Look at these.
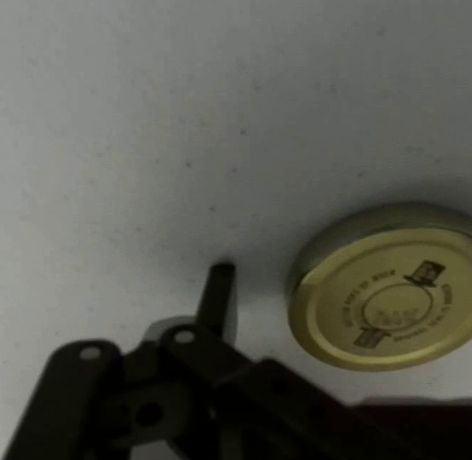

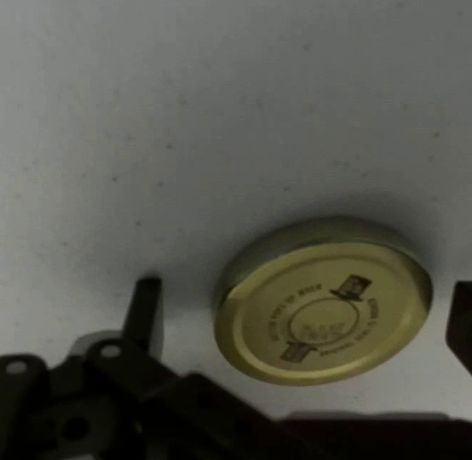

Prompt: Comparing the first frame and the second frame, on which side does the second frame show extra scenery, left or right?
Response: right

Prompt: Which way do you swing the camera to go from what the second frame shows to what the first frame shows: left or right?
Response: left

